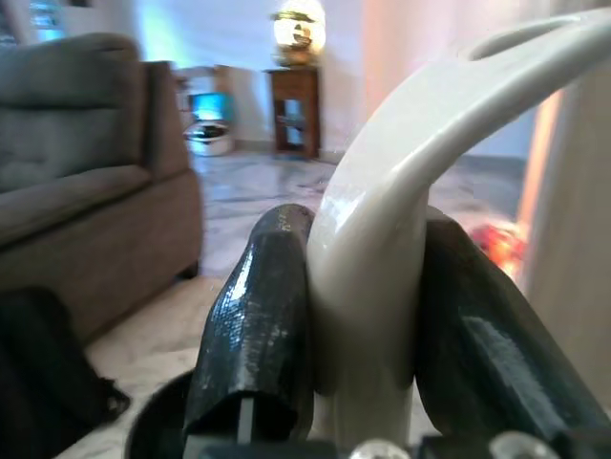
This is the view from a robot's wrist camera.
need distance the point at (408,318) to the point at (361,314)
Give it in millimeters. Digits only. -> 8
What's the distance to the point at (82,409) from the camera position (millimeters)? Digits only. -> 925
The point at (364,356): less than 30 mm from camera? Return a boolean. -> false
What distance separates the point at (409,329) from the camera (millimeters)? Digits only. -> 66
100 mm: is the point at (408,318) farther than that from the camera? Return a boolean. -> false
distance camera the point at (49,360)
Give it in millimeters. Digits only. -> 899
